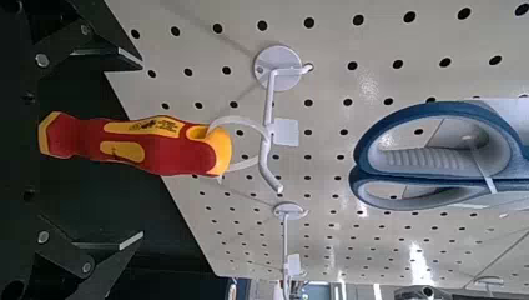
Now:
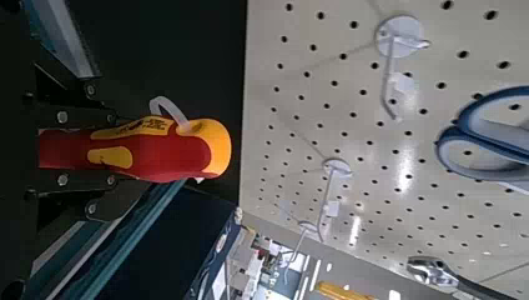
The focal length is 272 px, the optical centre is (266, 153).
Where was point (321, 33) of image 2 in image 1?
[198, 89]
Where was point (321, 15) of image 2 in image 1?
[189, 72]
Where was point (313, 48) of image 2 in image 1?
[199, 105]
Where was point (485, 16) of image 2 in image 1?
[353, 22]
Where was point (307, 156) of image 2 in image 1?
[254, 209]
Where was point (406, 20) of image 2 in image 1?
[275, 50]
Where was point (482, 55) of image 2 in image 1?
[373, 62]
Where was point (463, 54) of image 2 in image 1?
[353, 65]
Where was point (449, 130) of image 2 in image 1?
[356, 174]
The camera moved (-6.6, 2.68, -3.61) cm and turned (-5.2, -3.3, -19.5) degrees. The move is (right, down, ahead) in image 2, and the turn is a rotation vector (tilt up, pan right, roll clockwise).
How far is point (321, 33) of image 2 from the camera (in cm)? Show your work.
Same point in image 1: (198, 89)
Lens distortion: small
Corrected for the turn = (198, 89) rotated by (5.2, 3.3, 19.5) degrees = (242, 47)
Parallax in x = 242 - 321 = -79 px
Pixels from centre = 242 - 266 = -24 px
Depth = (focal length · move right - pixels from centre · move ahead) / parallax = (272 · (-6.6) - (-24) · (-3.61)) / (-79) = (-1795.2 - 86.64) / (-79) = -1881.84 / (-79) = 23.8 cm
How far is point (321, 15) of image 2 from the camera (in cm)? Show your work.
Same point in image 1: (189, 72)
Lens distortion: small
Corrected for the turn = (189, 72) rotated by (5.2, 3.3, 19.5) degrees = (239, 27)
Parallax in x = 239 - 321 = -82 px
Pixels from centre = 239 - 266 = -27 px
Depth = (focal length · move right - pixels from centre · move ahead) / parallax = (272 · (-6.6) - (-27) · (-3.61)) / (-82) = (-1795.2 - 97.47) / (-82) = -1892.67 / (-82) = 23.1 cm
